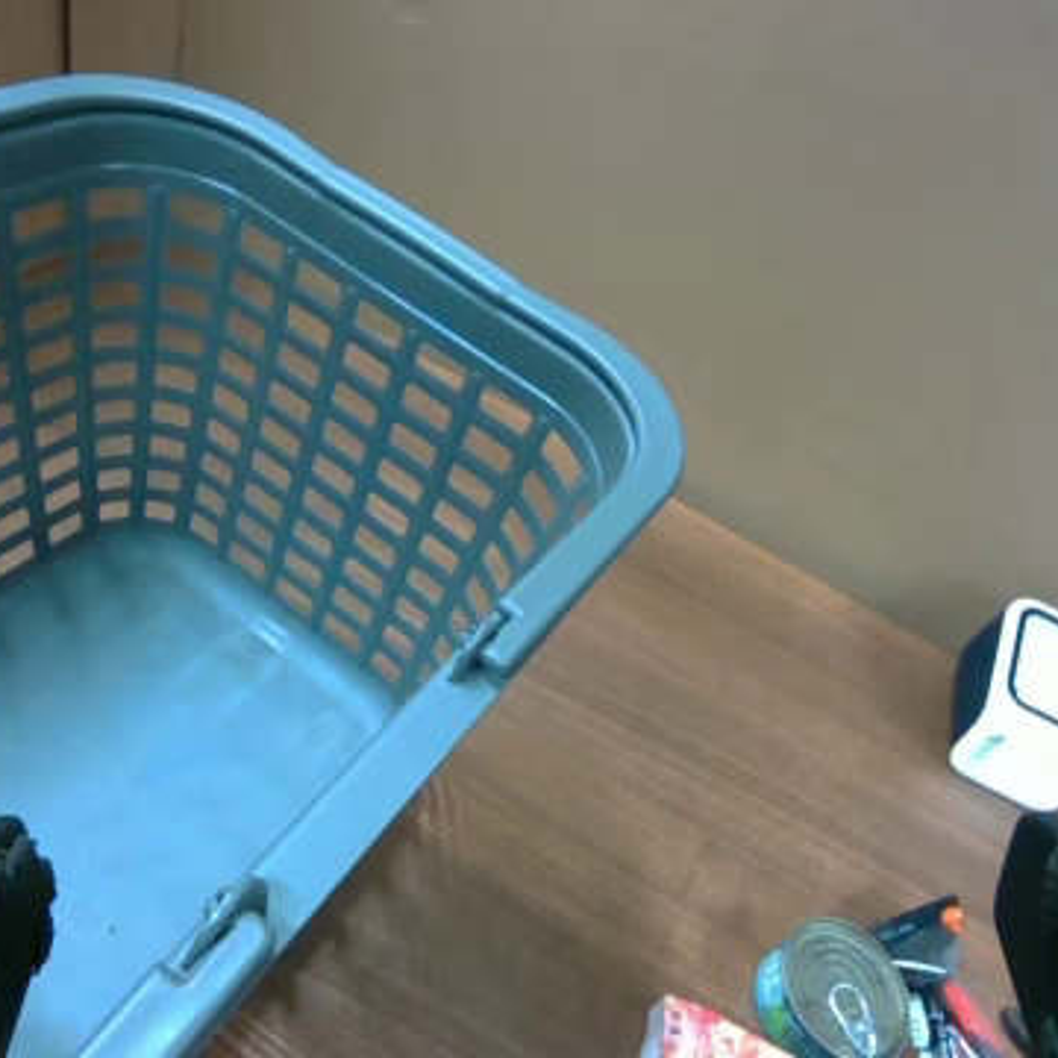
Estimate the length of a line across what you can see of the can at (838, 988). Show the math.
Actual size ≈ 8.0 cm
Edges: (753, 988), (903, 988)
Size in the image = 903 − 753 = 150 px
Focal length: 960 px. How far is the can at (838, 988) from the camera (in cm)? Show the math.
Distance = focal length × actual size / size in the image = 960 × 8.0 / 150 = 51.2 cm
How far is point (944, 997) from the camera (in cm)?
51.9
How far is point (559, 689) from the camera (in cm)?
61.9
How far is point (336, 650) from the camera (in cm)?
53.5
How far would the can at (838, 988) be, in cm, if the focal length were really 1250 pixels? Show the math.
Distance = focal length × actual size / size in the image = 1250 × 8.0 / 150 = 66.7 cm
